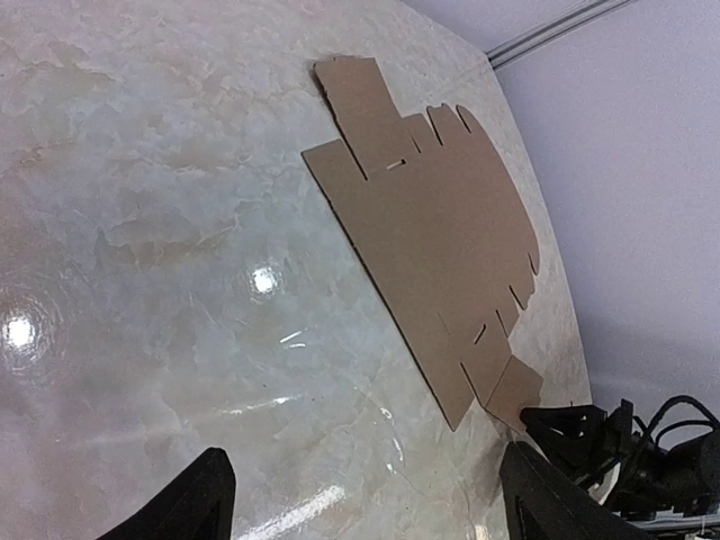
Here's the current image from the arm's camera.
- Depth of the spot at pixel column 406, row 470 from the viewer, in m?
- about 0.262 m
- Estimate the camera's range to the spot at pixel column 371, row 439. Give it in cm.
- about 24.9 cm
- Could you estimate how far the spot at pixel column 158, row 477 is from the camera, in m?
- about 0.154 m
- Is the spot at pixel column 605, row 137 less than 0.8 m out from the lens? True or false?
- true
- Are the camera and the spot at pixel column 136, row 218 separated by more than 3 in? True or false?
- true
